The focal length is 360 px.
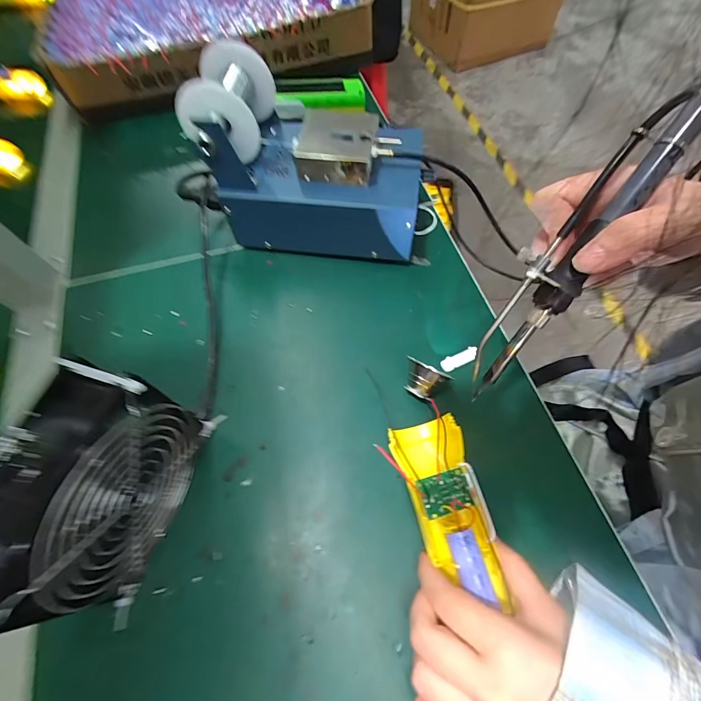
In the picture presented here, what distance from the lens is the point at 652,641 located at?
7.43 inches

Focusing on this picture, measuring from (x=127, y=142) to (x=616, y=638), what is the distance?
2.128ft

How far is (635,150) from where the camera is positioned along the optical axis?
0.185m

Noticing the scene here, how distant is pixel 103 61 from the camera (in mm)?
425

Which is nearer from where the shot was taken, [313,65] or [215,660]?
[215,660]

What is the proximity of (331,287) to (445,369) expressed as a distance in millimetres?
135

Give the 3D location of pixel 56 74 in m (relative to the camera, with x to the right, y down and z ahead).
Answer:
(-0.352, -0.331, 0.434)

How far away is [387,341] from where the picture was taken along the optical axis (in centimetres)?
33.3

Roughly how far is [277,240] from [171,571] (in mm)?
288

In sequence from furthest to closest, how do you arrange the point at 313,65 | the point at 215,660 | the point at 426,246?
the point at 313,65 → the point at 426,246 → the point at 215,660

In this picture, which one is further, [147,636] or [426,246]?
[426,246]

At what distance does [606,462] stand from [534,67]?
2618mm

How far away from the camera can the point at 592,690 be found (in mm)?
167

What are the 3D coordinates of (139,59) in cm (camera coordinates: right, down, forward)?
(-24.7, -34.1, 42.5)

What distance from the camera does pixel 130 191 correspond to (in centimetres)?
42.4

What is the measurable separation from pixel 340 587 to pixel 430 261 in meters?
0.296

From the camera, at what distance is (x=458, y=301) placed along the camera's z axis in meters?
0.352

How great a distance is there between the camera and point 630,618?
0.650 feet

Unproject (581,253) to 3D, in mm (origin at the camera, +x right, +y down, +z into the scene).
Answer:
(123, -52, 194)

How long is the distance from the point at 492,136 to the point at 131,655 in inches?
79.11

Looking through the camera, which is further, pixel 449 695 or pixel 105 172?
pixel 105 172

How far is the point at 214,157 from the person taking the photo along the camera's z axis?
0.294 metres

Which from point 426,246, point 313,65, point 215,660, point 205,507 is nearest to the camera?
point 215,660
